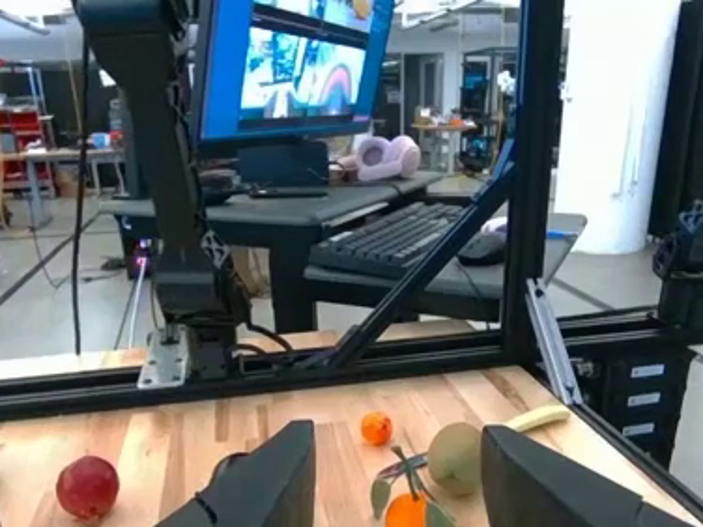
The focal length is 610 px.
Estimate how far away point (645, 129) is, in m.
4.338
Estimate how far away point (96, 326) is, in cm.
335.7
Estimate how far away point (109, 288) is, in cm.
397.4
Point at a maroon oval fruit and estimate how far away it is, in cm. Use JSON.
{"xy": [86, 484], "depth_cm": 47.0}
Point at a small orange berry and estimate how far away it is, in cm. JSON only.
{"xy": [378, 423], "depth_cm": 57.1}
